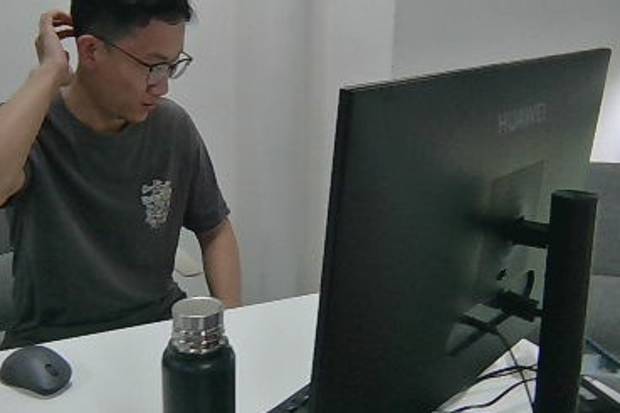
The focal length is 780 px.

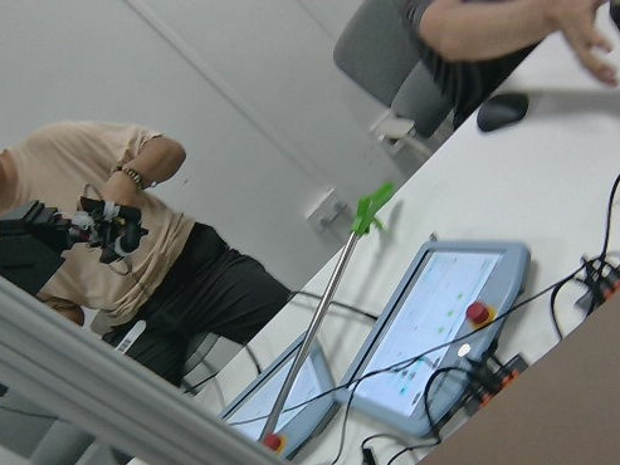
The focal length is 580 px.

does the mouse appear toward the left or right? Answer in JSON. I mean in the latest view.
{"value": "right"}
